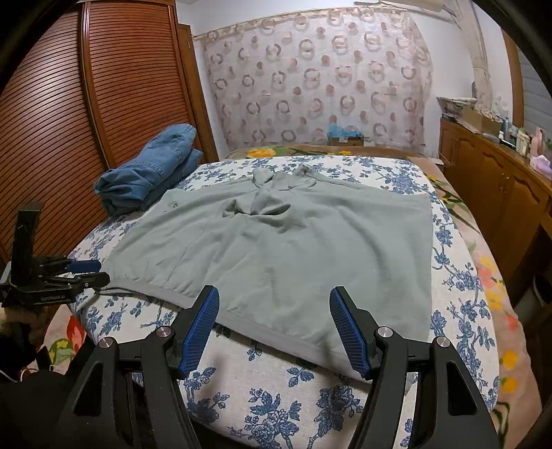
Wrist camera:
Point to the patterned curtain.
(317, 79)
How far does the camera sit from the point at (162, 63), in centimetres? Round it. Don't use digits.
Ninety-three centimetres
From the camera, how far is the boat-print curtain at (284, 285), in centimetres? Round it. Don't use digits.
No boat-print curtain in this image
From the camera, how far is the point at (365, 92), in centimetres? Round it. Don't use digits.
One hundred fifty-six centimetres
